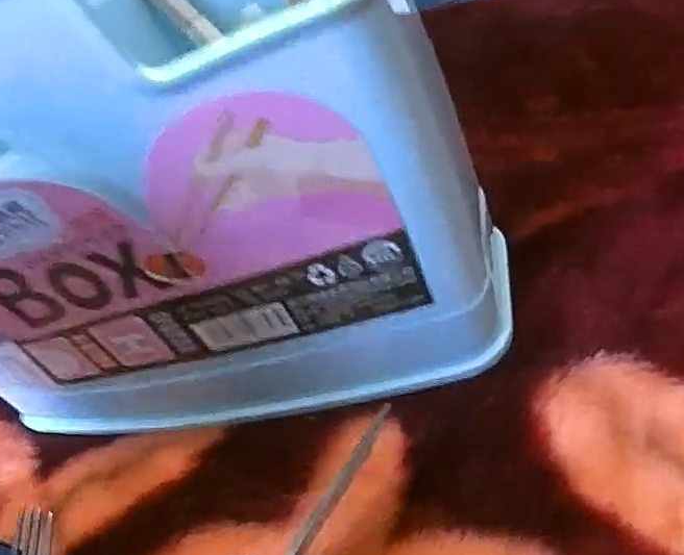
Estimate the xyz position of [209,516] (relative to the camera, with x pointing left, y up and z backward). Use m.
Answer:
(0.036, -0.064, -0.162)

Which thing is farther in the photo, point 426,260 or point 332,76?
point 426,260

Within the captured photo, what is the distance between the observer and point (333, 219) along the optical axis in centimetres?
14.0

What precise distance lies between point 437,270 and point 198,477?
9.1cm

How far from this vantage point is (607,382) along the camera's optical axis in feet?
0.50

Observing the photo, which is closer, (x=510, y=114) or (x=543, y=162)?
(x=543, y=162)

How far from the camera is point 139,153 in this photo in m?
0.13

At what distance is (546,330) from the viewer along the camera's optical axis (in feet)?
0.56

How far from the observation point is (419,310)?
0.522 ft

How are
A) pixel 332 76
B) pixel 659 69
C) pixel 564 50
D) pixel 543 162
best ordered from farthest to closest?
pixel 564 50
pixel 659 69
pixel 543 162
pixel 332 76

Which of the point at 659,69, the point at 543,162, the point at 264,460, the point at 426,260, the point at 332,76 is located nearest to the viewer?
the point at 332,76

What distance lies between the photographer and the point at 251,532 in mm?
153

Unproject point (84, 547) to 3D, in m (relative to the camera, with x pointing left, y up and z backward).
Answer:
(0.077, -0.079, -0.167)

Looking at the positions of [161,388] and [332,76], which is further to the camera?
[161,388]

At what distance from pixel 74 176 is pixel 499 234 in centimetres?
12.8

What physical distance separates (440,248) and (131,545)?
0.383 feet

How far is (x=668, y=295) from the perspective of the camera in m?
0.17

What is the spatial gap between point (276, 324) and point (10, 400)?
0.12m

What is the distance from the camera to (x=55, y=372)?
0.618 ft

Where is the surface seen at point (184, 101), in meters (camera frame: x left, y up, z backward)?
(0.029, 0.035, -0.119)

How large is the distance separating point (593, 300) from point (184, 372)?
12.0cm

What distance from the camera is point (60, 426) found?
215mm

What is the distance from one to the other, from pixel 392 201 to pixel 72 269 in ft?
0.26
